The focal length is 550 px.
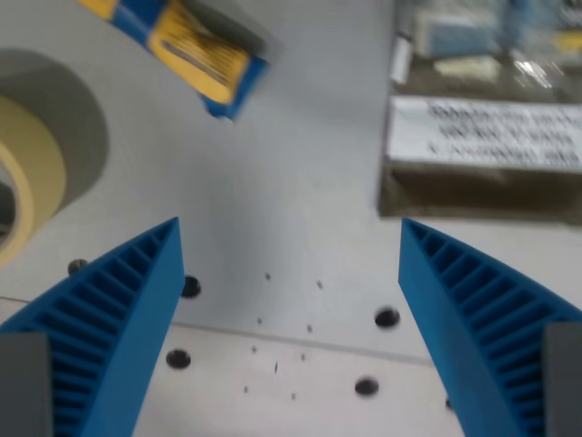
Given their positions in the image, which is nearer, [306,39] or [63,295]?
[63,295]

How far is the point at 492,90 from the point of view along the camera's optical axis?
0.316 meters

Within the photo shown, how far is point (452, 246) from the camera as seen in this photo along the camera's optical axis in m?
0.133

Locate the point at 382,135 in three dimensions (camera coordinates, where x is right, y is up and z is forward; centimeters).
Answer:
(5.3, 5.3, 33.0)

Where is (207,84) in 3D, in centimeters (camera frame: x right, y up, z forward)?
(-4.5, 7.3, 28.7)

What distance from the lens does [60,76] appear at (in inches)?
12.37

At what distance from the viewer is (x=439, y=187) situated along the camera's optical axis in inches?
13.38

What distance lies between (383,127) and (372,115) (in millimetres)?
10

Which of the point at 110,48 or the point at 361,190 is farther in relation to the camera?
the point at 361,190

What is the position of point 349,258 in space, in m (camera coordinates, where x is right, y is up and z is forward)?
(0.037, -0.022, 0.364)

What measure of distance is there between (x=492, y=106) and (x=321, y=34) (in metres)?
0.108

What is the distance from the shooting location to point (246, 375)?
1.317 feet

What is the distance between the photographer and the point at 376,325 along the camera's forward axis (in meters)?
0.386

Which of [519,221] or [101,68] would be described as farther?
[519,221]

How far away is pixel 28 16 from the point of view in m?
0.301

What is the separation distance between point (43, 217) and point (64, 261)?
0.055m

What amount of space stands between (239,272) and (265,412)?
121mm

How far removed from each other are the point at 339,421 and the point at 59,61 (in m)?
0.312

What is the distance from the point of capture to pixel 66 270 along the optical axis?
0.365 meters

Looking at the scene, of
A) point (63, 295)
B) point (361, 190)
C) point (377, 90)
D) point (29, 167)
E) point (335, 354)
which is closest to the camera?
point (63, 295)

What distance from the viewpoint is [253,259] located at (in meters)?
0.363

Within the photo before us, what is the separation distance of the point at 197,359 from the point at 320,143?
0.592 ft

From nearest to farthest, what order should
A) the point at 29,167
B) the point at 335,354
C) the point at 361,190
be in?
the point at 29,167 < the point at 361,190 < the point at 335,354
